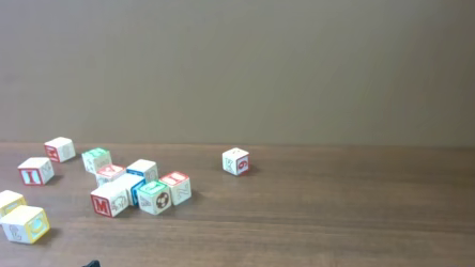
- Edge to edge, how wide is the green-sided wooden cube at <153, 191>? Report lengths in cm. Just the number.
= 3.9
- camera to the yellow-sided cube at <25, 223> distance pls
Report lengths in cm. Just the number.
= 37.4
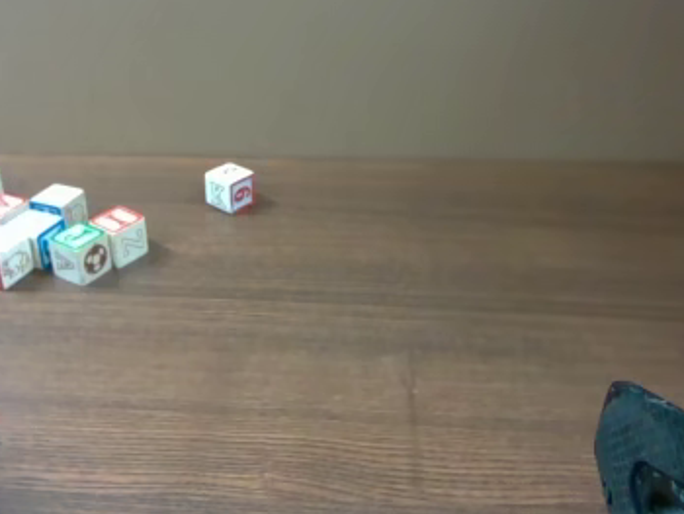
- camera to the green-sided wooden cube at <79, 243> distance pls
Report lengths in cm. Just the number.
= 42.9
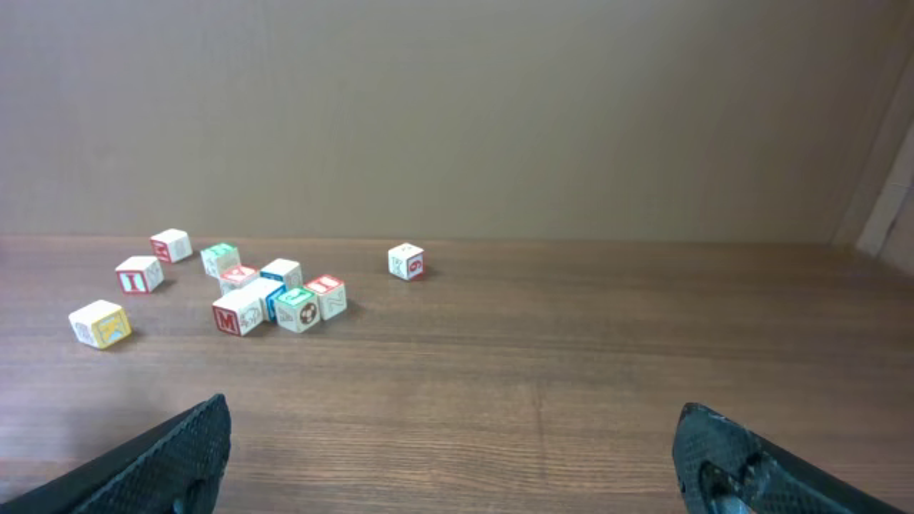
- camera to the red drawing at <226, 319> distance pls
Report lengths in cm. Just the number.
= 42.8
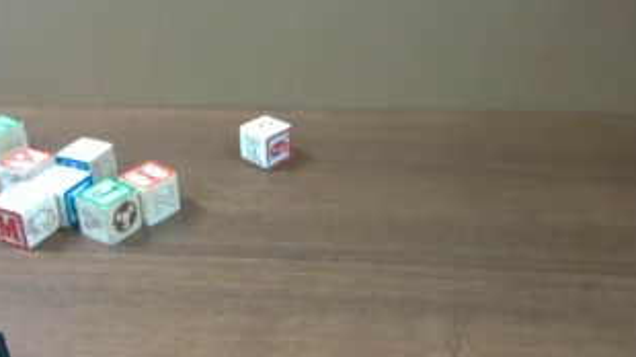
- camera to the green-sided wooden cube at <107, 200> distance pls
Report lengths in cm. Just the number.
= 42.9
